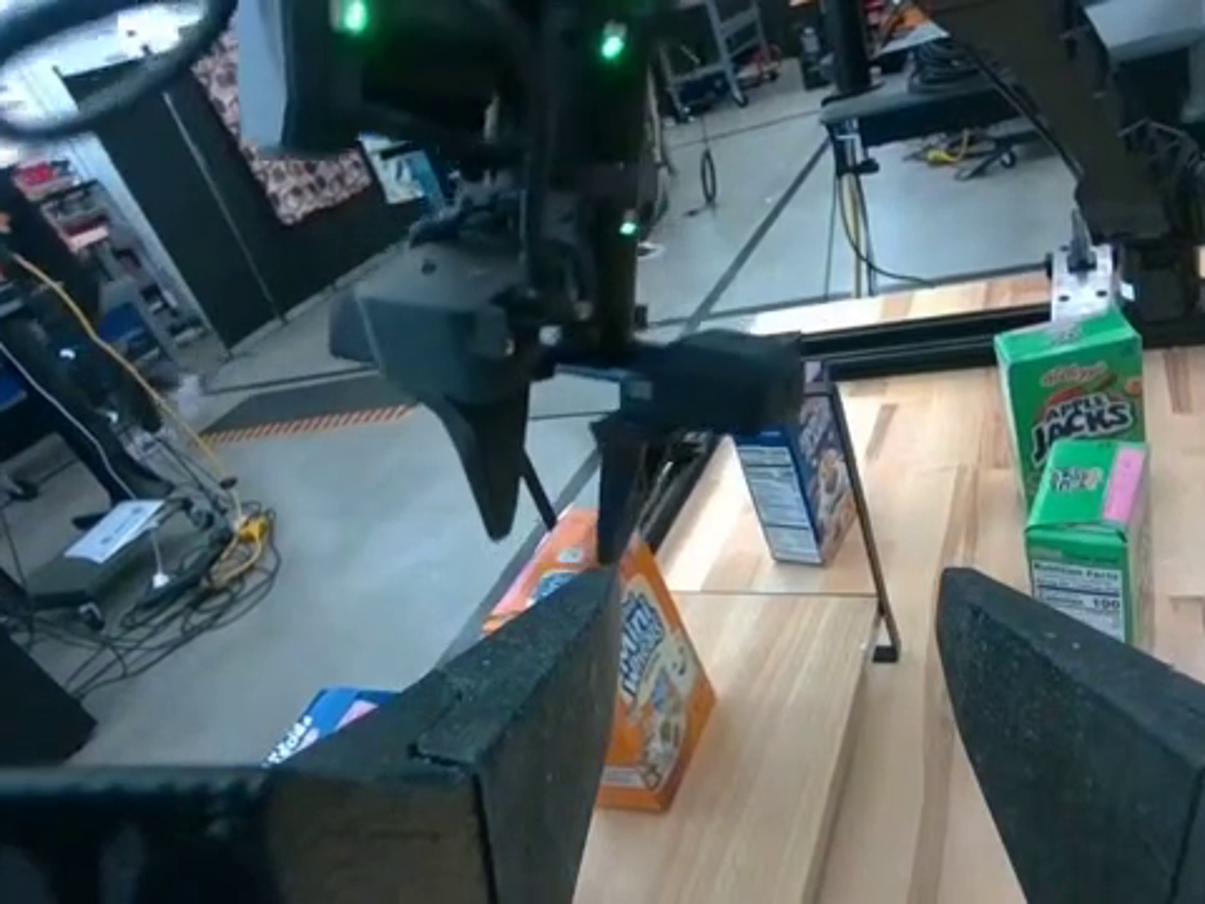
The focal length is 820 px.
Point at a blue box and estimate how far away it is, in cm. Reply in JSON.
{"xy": [792, 455], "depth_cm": 50.4}
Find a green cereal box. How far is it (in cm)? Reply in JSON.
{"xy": [1070, 362], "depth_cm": 45.8}
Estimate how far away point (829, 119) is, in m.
1.11
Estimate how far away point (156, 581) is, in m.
2.74
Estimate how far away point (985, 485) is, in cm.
56.9
